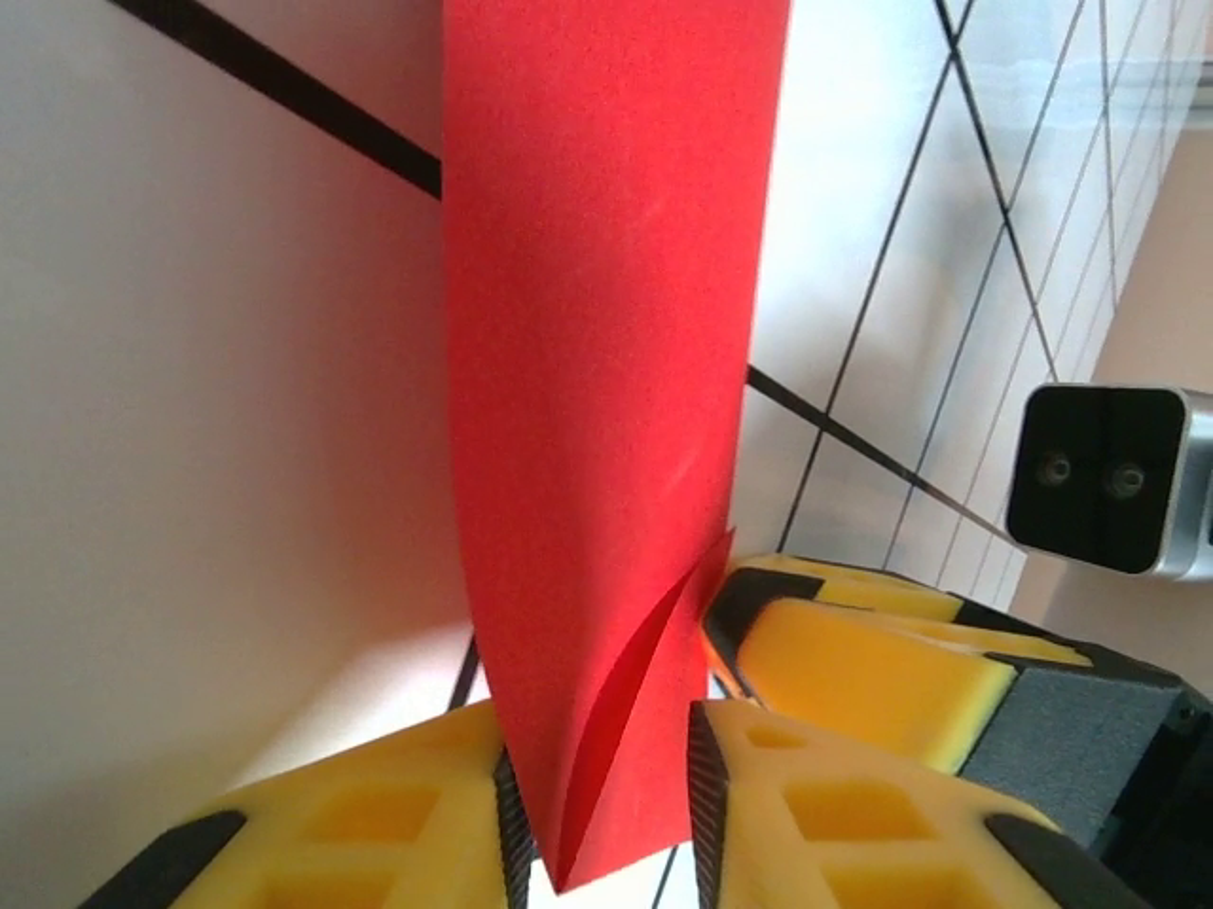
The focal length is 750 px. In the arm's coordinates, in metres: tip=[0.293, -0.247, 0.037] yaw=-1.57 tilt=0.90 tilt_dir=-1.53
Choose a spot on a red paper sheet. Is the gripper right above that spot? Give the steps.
Red paper sheet: pixel (609, 127)
Going straight down, the gripper lands at: (464, 643)
Gap right in the picture: about 0.020 m
Gap up in the picture: about 0.069 m
Picture right, in the arm's axes = (cos(yaw), sin(yaw)) = (cos(-1.57), sin(-1.57)) = (0.001, -1.000)
Picture up, in the arm's axes = (-sin(yaw), cos(yaw)) = (1.000, 0.001)
Move = gap right * picture right + gap up * picture up = 0.020 * (0.001, -1.000) + 0.069 * (1.000, 0.001) = (0.069, -0.020) m
New position = tip + move = (0.293, -0.247) + (0.069, -0.020) = (0.362, -0.267) m
Distance to move = sqrt(0.069^2 + (-0.020)^2) = 0.072 m
Lined up (within 0.02 m)? 0.072 >= 0.02, so no
